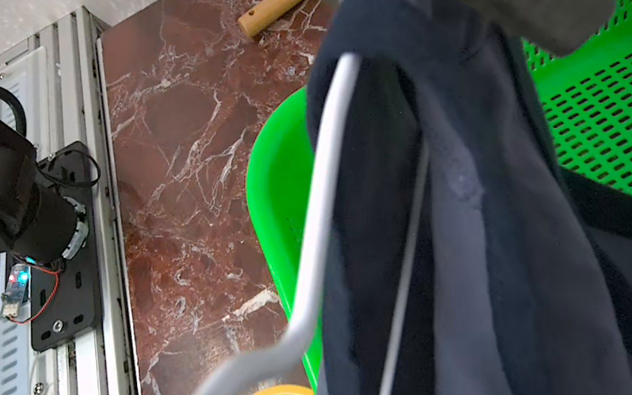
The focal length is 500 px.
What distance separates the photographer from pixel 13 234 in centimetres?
39.9

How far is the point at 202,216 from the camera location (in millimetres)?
445

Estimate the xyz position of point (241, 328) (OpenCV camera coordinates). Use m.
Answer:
(-0.060, 0.094, 0.394)

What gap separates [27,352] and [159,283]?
13.7cm

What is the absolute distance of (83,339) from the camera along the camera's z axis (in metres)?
0.43

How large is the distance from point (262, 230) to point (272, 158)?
49mm

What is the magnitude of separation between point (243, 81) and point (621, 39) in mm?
319

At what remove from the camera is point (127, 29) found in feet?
1.91

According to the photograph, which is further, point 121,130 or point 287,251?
point 121,130

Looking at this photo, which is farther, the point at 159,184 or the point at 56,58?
the point at 56,58

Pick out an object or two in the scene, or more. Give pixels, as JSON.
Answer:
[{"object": "hanger", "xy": [317, 209]}]

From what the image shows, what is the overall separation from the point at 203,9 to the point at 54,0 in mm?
226

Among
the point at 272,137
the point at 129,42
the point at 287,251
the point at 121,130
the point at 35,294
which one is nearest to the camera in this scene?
the point at 287,251

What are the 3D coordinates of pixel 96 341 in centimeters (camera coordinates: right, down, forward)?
(-19.3, 11.6, 42.8)

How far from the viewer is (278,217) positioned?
1.042 feet

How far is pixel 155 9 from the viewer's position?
582mm

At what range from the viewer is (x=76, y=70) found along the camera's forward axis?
0.58 metres

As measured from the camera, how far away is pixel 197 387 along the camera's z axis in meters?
0.39
